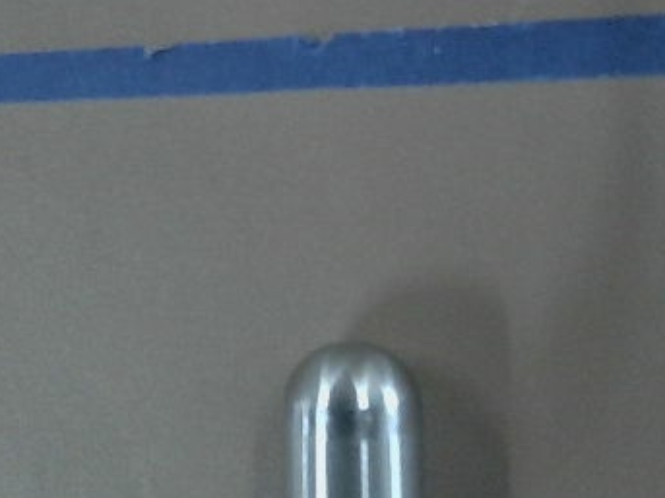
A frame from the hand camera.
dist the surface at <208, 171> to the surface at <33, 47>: 4 cm
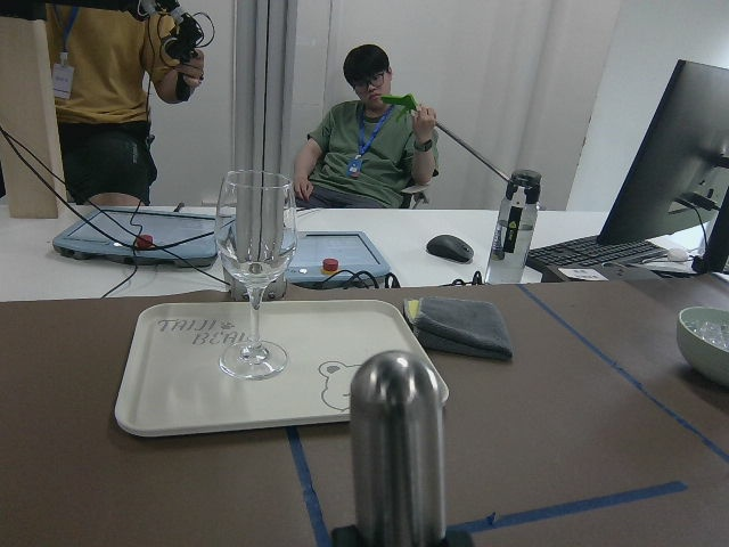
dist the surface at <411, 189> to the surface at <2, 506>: 204 cm
